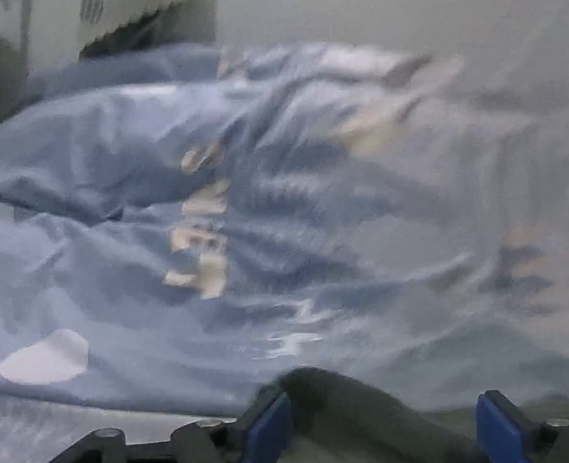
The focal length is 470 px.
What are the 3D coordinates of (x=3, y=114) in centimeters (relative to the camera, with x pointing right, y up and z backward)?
(-76.8, 32.7, -108.5)

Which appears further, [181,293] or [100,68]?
[100,68]

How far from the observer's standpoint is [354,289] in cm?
47.3

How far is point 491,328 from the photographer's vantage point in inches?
15.56

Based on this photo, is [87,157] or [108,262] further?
[87,157]

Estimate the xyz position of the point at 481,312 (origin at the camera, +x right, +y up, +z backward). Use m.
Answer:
(0.194, -0.079, -0.438)

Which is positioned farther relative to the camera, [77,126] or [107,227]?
[77,126]

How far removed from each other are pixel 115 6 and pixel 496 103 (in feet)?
2.58

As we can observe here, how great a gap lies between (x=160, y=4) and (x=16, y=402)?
2.791 ft

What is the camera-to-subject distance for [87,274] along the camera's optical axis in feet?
1.65

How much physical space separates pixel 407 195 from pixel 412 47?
23.11 inches

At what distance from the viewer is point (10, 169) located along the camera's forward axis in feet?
2.24

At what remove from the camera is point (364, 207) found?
22.22 inches

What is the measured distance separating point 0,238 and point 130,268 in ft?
0.73

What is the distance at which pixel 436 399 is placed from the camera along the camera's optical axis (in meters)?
0.33

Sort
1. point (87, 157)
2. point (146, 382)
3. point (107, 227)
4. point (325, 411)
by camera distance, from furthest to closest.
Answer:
point (87, 157), point (107, 227), point (146, 382), point (325, 411)

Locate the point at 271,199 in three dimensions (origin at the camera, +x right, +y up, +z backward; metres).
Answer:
(-0.016, 0.040, -0.586)

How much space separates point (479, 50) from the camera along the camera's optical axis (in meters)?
0.98

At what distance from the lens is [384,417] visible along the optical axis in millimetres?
259

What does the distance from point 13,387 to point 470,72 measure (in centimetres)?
87.4

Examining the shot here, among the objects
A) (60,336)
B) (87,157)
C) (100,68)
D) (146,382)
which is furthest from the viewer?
(100,68)

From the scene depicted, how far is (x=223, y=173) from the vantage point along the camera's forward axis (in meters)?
0.62

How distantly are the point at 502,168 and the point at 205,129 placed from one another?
1.340 feet
